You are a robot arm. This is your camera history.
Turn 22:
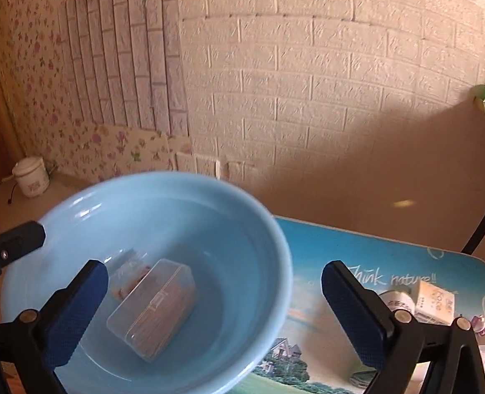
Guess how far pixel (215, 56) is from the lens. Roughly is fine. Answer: It's roughly 66cm from the lens.
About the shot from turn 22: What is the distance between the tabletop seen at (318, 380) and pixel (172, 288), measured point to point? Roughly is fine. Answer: Best guess: 16cm.
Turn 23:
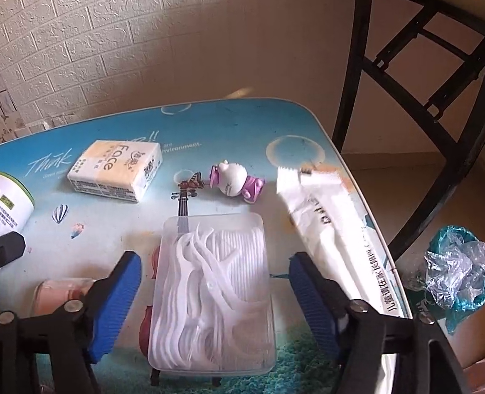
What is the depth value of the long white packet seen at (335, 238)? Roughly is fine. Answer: It's roughly 13cm from the lens.
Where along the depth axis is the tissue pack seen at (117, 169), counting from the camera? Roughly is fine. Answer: About 16cm.
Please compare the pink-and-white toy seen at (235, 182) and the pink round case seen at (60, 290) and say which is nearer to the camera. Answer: The pink round case is closer to the camera.
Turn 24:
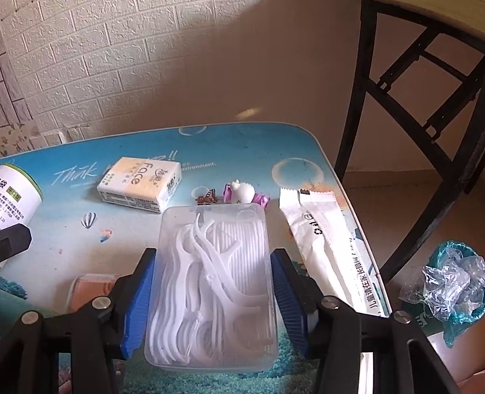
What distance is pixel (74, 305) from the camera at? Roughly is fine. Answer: 11cm, roughly.
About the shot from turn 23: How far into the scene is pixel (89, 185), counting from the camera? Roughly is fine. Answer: Close to 16cm.
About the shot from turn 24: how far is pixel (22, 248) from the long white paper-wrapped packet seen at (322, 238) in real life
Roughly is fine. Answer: Roughly 20cm in a straight line.
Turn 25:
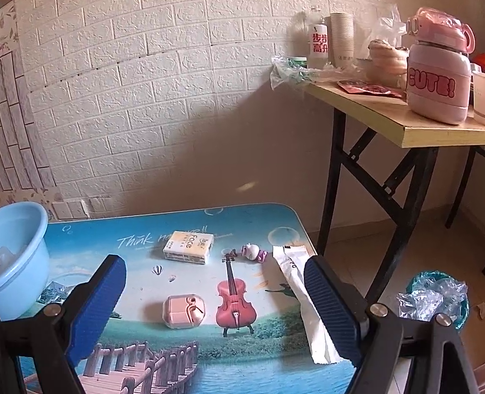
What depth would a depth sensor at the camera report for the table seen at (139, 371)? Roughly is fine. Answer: Around 20cm.
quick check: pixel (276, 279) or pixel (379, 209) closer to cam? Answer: Pixel (276, 279), it seems.
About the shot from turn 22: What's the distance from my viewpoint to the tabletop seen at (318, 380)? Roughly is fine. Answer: Roughly 18cm from the viewpoint.
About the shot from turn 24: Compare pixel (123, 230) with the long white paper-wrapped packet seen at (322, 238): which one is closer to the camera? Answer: The long white paper-wrapped packet seen at (322, 238), I think.
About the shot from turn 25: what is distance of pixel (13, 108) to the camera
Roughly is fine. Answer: Somewhere near 64cm.
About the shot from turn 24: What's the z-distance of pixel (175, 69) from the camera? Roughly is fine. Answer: Estimated at 62cm.
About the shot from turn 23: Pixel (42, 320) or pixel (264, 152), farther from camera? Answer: I'd go with pixel (264, 152).
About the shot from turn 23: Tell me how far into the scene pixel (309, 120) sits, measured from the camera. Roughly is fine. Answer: It's roughly 24cm from the lens.
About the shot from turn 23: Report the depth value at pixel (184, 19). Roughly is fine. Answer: It's 51cm away.
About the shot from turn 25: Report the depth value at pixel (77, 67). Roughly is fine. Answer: Estimated at 62cm.
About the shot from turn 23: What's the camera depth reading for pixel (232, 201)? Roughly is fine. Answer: 17cm.
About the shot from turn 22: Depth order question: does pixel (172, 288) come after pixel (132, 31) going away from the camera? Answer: No.
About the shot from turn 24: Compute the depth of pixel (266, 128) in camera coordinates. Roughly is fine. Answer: Somewhere near 30cm.
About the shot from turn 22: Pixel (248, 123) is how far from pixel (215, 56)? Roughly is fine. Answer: ~23cm
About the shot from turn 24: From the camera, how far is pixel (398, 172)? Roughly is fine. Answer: I'd say 95cm.
